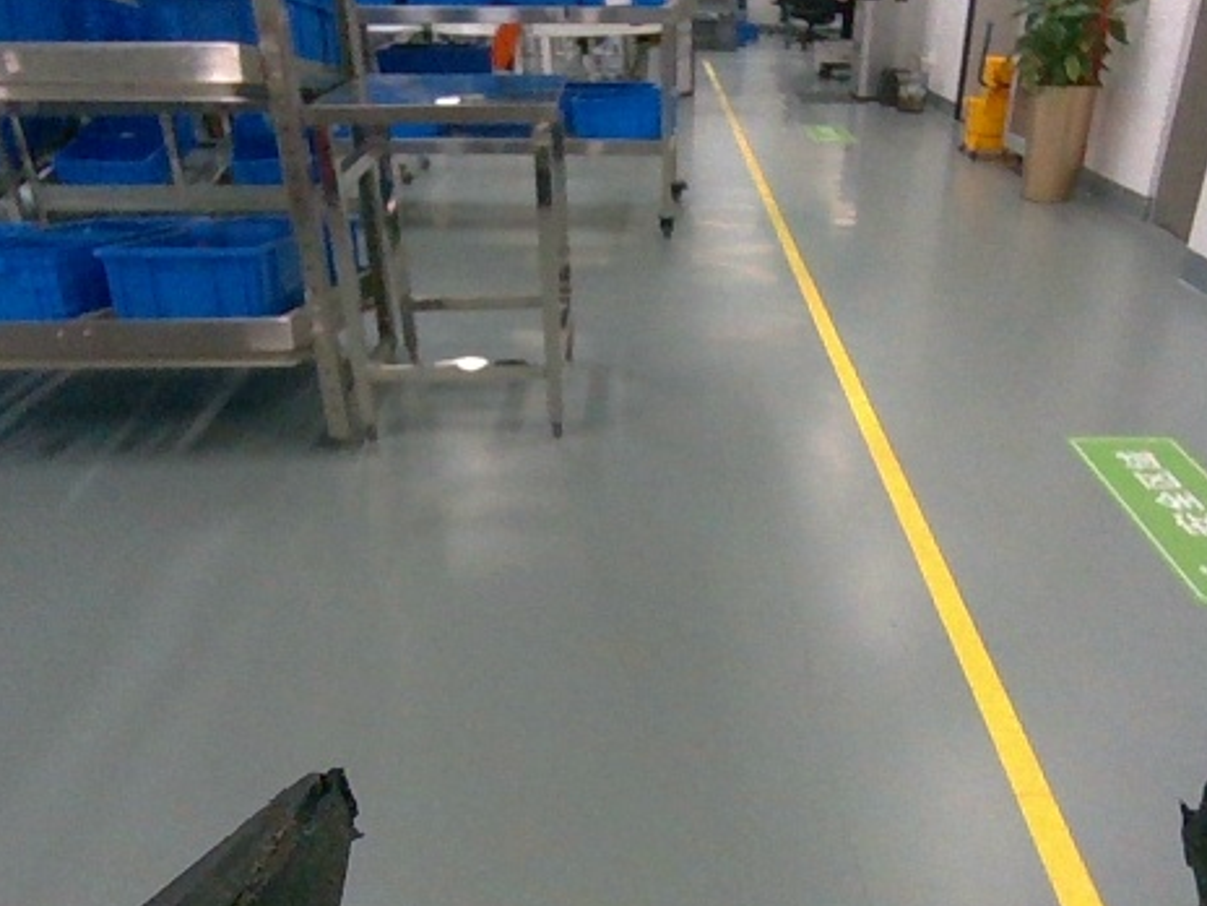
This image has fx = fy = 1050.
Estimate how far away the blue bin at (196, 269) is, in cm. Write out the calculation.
Physical size ≈ 41.0 cm
Endpoints: (106, 276), (301, 263)
Size in the image = √((301 - 106)² + (276 - 263)²) = 195 px
Distance from the camera = focal length · physical size / size in the image = 1050 · 41.0 / 195 = 220.8 cm
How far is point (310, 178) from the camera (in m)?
2.288
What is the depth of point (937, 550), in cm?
215.0
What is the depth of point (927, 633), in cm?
188.1
